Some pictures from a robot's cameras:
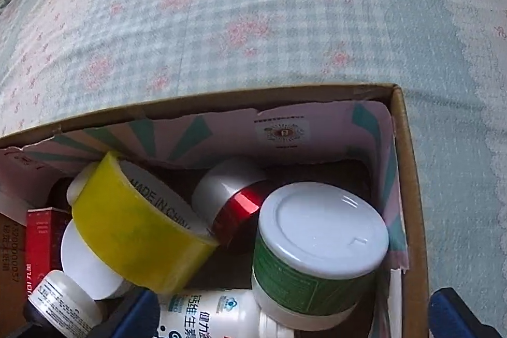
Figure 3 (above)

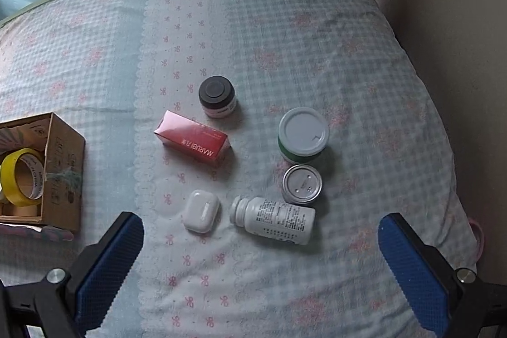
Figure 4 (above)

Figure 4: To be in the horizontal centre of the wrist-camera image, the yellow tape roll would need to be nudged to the right.
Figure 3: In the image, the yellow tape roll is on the left.
